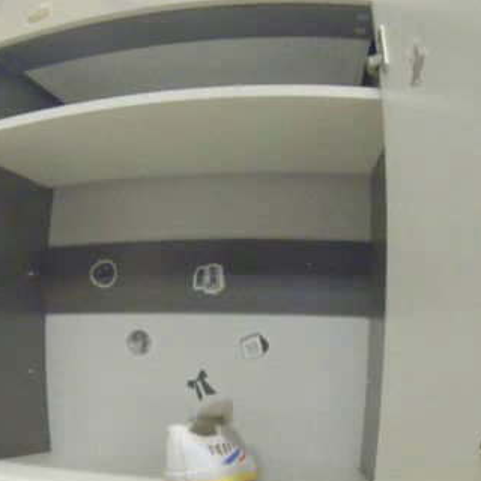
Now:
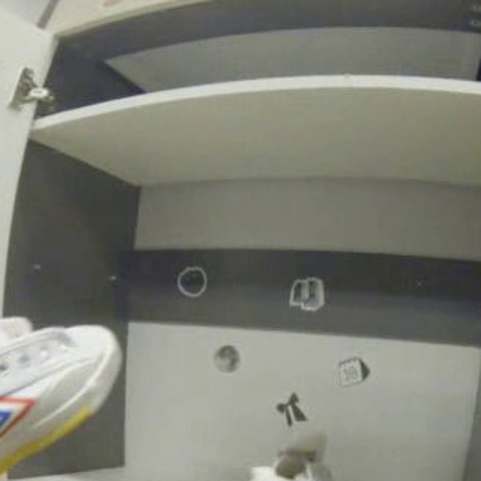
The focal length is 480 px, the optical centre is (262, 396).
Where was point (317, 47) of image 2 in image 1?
[217, 55]
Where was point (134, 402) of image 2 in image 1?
[55, 387]
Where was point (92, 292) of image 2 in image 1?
[13, 287]
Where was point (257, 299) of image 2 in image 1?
[164, 286]
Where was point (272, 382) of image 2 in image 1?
[181, 361]
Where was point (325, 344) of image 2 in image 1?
[227, 323]
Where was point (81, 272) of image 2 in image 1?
[3, 269]
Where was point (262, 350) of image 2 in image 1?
[170, 332]
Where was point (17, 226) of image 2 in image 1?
out of view
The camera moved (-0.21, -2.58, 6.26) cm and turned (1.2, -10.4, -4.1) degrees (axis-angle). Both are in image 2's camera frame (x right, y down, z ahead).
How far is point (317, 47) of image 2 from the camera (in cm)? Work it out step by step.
Match in image 1: (217, 55)
Lens distortion: too large to triangulate
Depth by eye ≈ 42.9 cm
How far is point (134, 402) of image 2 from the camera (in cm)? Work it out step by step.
Match in image 1: (55, 387)
Lens distortion: too large to triangulate
Depth by eye ≈ 69.7 cm
